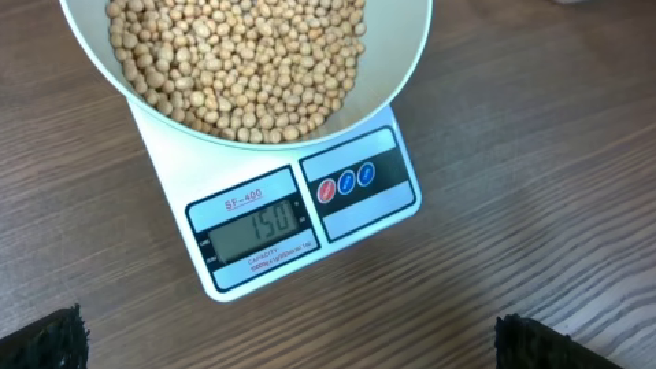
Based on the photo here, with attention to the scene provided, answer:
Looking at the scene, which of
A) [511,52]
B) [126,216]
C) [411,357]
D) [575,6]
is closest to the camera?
[126,216]

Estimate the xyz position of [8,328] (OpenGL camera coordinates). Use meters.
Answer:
(-0.175, -0.079, -0.232)

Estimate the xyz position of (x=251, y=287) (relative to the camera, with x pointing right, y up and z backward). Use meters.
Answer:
(-0.046, -0.061, -0.261)

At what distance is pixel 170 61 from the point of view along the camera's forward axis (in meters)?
0.218

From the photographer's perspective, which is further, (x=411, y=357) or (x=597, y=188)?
(x=597, y=188)

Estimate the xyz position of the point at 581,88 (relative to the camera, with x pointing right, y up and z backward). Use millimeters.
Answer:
(207, 79, -373)

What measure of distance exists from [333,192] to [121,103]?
5.55 inches

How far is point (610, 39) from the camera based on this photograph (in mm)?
389

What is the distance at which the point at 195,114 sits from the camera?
0.691ft

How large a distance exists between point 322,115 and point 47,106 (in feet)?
0.535

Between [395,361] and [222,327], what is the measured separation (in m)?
0.117

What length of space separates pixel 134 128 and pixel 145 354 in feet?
0.439

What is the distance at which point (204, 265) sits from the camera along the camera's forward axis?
0.252 meters

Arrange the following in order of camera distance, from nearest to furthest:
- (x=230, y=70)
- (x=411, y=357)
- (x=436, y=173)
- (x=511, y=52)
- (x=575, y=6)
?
(x=230, y=70) → (x=411, y=357) → (x=436, y=173) → (x=511, y=52) → (x=575, y=6)

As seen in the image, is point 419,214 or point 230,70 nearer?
point 230,70

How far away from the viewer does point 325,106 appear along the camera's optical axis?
0.234m

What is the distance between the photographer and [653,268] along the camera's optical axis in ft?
1.229

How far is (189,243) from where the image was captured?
250 millimetres

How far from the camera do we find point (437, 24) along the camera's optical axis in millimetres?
338

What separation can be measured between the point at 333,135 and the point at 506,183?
0.636 feet

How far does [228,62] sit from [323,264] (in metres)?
0.140

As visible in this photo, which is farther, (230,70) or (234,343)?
(234,343)

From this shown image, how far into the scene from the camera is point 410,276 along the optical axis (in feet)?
1.012
